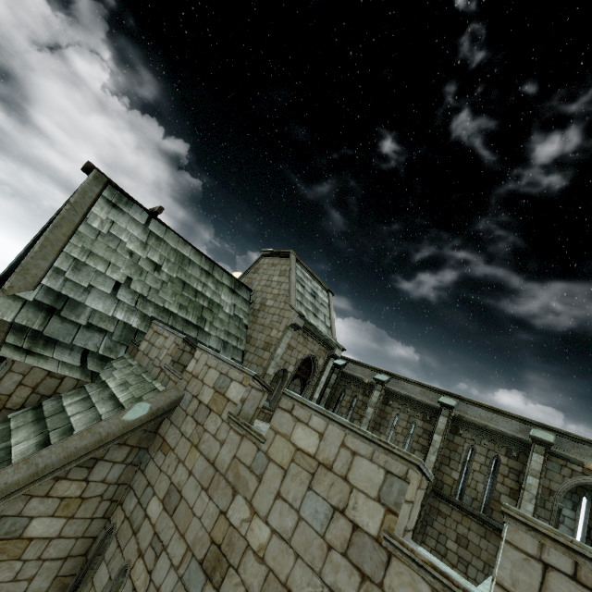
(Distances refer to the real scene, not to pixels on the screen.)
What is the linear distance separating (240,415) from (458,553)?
43.6 feet

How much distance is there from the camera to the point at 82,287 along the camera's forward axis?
9172 mm

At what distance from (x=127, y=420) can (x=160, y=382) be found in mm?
1572

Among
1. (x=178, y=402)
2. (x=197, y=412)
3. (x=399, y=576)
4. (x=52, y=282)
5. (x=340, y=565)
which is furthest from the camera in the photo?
(x=52, y=282)

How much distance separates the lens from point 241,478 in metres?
4.73

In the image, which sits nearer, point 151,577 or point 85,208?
point 151,577

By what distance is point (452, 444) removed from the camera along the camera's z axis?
47.1 ft

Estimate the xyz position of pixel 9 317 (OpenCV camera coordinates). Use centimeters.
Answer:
(-722, 55, 746)

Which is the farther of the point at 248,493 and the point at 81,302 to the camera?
the point at 81,302

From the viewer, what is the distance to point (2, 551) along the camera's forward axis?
498 centimetres

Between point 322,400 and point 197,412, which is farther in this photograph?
point 322,400

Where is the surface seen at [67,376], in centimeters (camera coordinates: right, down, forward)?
(-588, 205, 760)

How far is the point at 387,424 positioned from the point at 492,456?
496 cm

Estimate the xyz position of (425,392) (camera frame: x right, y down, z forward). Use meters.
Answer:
(7.09, 5.27, 16.14)

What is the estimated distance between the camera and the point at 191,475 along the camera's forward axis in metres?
5.37

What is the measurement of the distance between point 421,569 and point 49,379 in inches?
339

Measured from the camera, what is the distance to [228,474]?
4.93m

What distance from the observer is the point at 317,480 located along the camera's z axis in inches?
159

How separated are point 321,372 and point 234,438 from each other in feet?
35.7

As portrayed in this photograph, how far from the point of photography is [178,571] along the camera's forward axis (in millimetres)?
4539

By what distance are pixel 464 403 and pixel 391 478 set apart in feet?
45.4

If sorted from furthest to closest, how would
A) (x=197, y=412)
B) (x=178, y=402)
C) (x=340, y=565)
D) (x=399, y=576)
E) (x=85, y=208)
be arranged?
(x=85, y=208) → (x=178, y=402) → (x=197, y=412) → (x=340, y=565) → (x=399, y=576)

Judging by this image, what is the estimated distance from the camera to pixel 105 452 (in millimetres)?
5906
